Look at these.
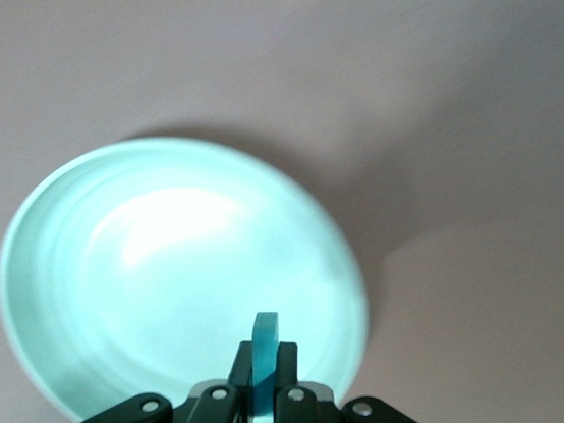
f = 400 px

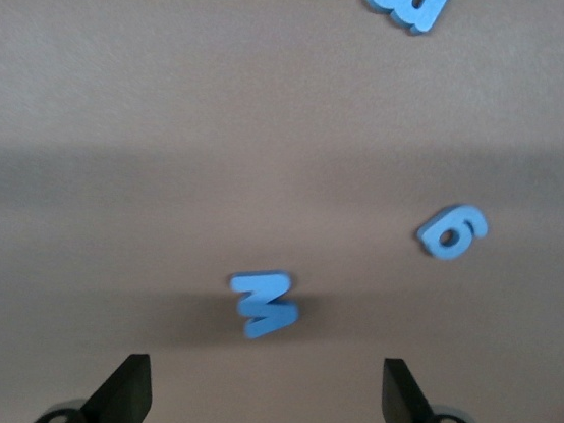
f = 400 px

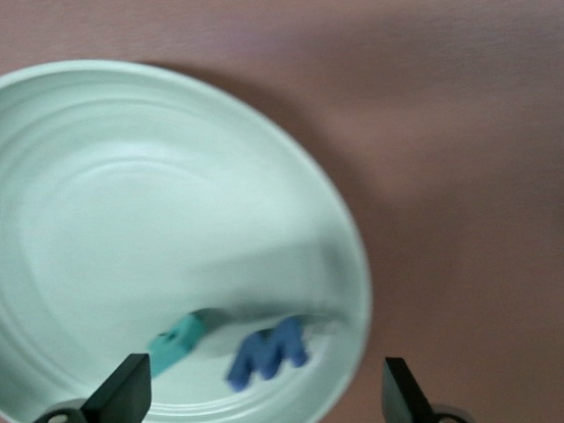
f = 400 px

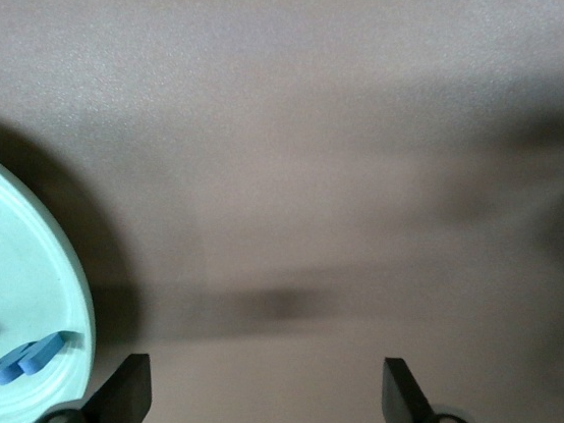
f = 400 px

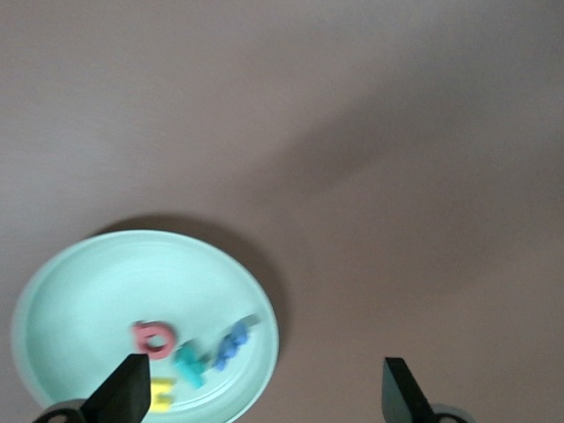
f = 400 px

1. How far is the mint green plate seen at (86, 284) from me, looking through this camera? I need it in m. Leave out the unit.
0.314
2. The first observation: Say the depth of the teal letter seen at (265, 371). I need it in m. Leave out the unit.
0.128
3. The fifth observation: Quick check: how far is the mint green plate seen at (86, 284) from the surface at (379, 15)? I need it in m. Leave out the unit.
0.303
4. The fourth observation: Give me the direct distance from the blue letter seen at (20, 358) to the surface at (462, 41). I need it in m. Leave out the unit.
0.259
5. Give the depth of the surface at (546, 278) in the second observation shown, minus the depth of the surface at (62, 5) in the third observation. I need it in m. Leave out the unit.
0.068
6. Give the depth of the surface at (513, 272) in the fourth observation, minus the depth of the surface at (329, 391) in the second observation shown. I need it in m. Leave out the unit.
-0.037
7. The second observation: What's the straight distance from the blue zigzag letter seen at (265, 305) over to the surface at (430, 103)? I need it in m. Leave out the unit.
0.139
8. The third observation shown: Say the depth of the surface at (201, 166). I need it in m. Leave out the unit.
0.171
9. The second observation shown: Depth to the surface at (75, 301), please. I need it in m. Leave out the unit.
0.226
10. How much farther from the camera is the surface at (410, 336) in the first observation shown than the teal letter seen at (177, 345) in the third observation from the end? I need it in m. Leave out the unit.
0.059
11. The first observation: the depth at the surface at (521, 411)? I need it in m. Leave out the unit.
0.247
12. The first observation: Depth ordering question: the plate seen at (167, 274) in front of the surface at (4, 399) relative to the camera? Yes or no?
Yes
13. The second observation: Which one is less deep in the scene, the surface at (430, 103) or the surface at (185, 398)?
surface at (430, 103)
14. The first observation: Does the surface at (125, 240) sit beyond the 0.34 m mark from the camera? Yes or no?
No
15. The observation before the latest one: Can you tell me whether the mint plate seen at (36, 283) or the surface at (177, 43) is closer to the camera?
surface at (177, 43)
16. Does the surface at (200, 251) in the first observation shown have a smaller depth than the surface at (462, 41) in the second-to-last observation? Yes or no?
No
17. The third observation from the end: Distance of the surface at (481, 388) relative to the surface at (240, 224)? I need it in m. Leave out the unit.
0.162
